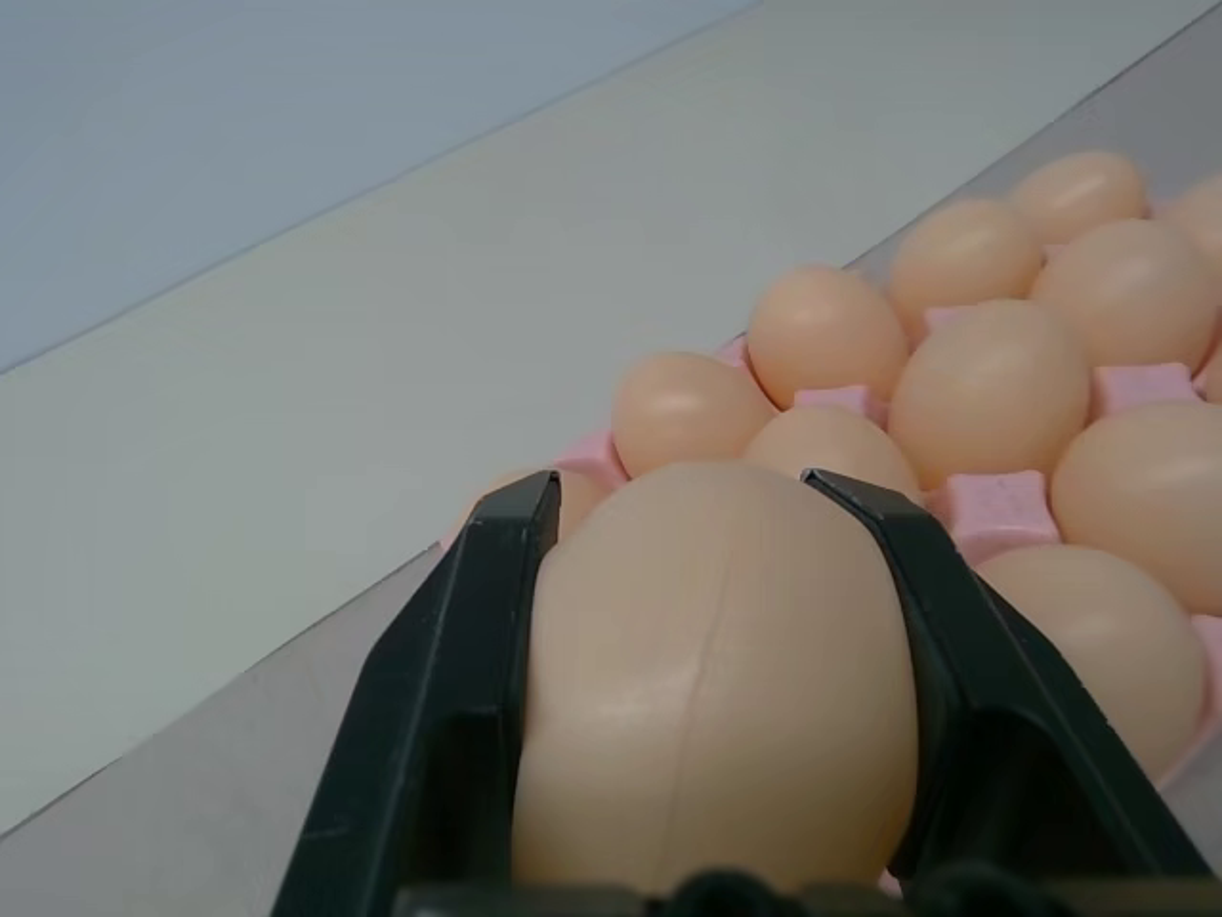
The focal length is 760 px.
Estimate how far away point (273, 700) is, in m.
0.20
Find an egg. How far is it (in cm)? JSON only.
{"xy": [990, 400], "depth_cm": 15.4}
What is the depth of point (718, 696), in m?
0.06
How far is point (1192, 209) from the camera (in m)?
0.20
